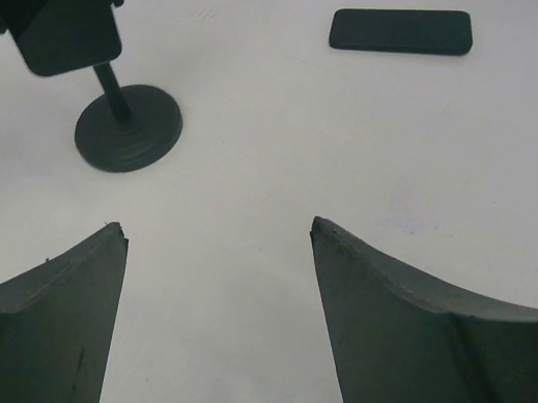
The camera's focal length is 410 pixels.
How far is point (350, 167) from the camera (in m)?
0.356
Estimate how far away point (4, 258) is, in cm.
35.2
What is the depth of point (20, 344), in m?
0.072
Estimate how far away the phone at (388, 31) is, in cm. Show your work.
True span ≈ 14.6 cm
Endpoints: (331, 30), (471, 33)
Span in pixels = √((471 - 331)² + (33 - 30)²) = 140 px
Depth = focal length × true span / span in pixels = 410 × 14.6 / 140 = 42.8 cm
